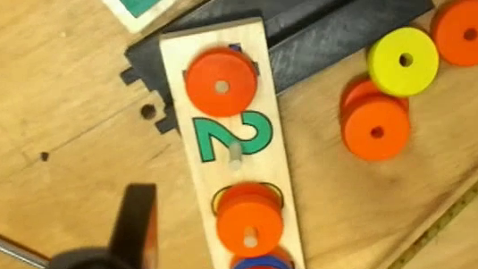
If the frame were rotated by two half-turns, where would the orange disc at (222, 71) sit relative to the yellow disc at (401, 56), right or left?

left

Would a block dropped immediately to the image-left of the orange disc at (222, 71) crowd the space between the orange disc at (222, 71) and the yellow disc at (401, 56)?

no

